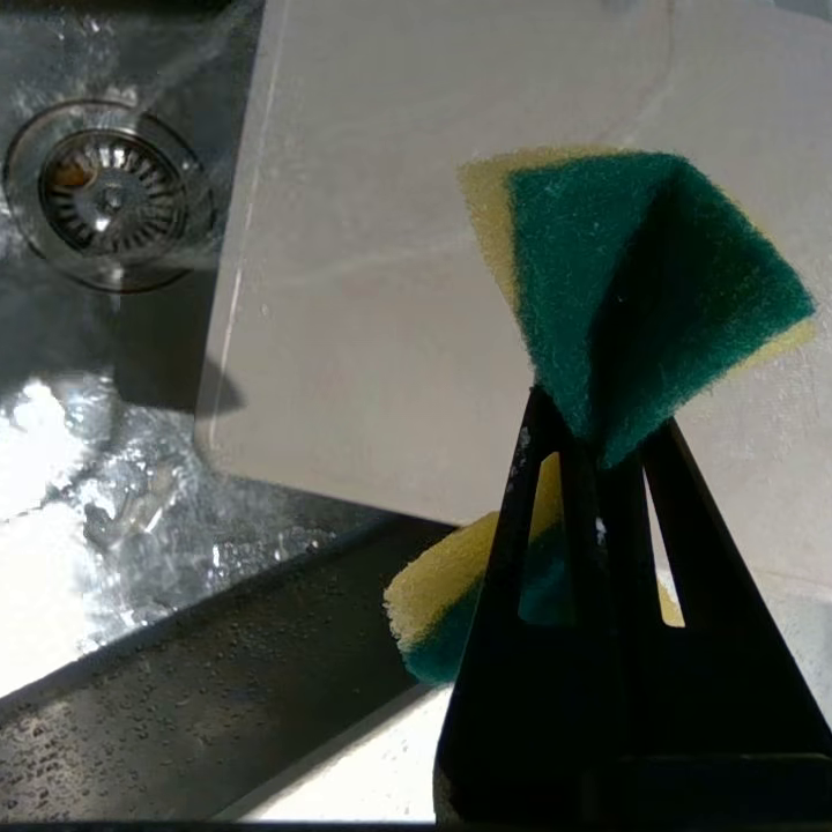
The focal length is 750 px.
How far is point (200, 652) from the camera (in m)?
0.439
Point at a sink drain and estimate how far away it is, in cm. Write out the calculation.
Pixel: (103, 175)
Edge pixels: (64, 105), (154, 287)
Size in the image = √((154 - 64)² + (287 - 105)²) = 203 px
Physical size ≈ 12.0 cm
Distance from the camera = focal length × physical size / size in the image = 750 × 12.0 / 203 = 44.3 cm
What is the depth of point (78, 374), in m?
0.454
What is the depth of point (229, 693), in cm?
38.8
